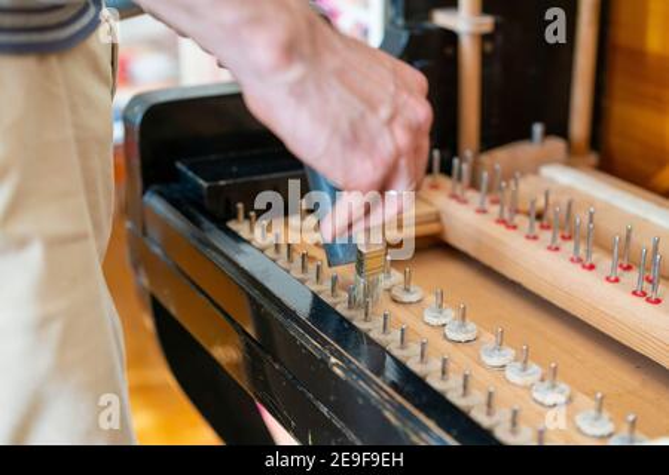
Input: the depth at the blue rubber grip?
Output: approximately 987 millimetres
